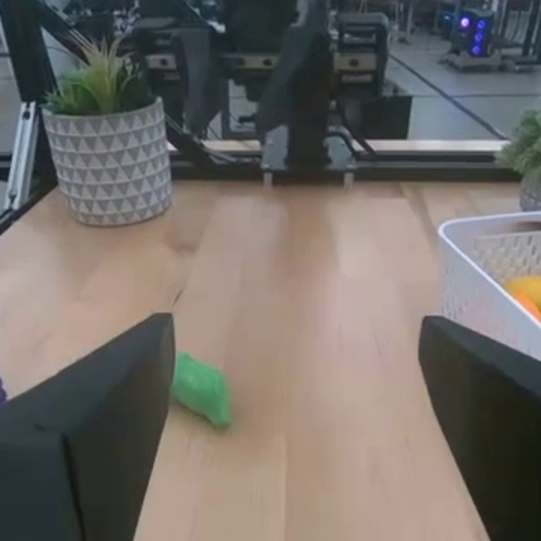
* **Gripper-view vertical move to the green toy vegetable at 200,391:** Down.
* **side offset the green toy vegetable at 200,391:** 4.0 centimetres to the left.
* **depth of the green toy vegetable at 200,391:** 30.1 centimetres.
